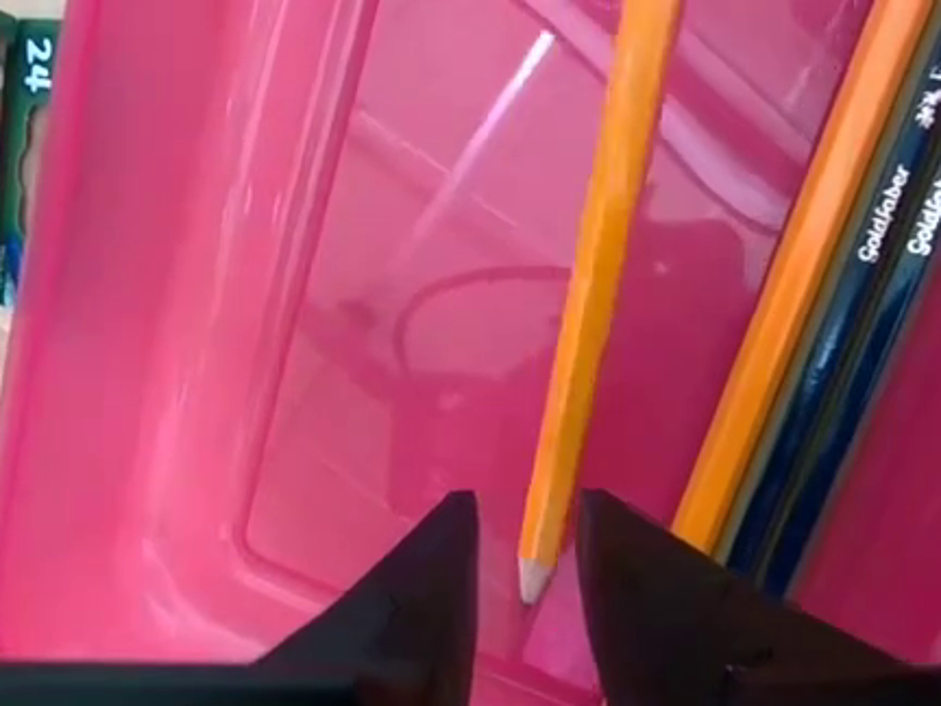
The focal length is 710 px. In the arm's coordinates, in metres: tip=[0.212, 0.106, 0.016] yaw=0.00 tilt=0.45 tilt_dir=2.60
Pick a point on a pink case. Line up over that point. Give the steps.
Pink case: at (306, 225)
Going straight down, the gripper lands at: (525, 514)
Gap right in the image: about -0.056 m
Gap up in the image: about 0.048 m
Image right, in the arm's axes = (cos(yaw), sin(yaw)) = (cos(0.00), sin(0.00)) = (1.000, 0.000)
Image up, in the arm's axes = (-sin(yaw), cos(yaw)) = (0.000, 1.000)
Move = gap right * image right + gap up * image up = -0.056 * (1.000, 0.000) + 0.048 * (0.000, 1.000) = (-0.056, 0.048) m
Goal = tip + move = (0.212, 0.106) + (-0.056, 0.048) = (0.156, 0.154) m
Distance to move = sqrt((-0.056)^2 + 0.048^2) = 0.074 m
Lined up before moving (within 0.02 m)? 0.074 >= 0.02, so no
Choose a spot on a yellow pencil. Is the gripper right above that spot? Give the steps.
Yellow pencil: at (567, 388)
Going straight down, the gripper lands at: (525, 514)
Gap right in the image: about 0.007 m
Gap up in the image: about 0.021 m
Image right, in the arm's axes = (cos(yaw), sin(yaw)) = (cos(0.00), sin(0.00)) = (1.000, 0.000)
Image up, in the arm's axes = (-sin(yaw), cos(yaw)) = (0.000, 1.000)
Move = gap right * image right + gap up * image up = 0.007 * (1.000, 0.000) + 0.021 * (0.000, 1.000) = (0.007, 0.021) m
Goal = tip + move = (0.212, 0.106) + (0.007, 0.021) = (0.219, 0.127) m
Distance to move = sqrt(0.007^2 + 0.021^2) = 0.022 m
Lined up (within 0.02 m)? 0.022 >= 0.02, so no
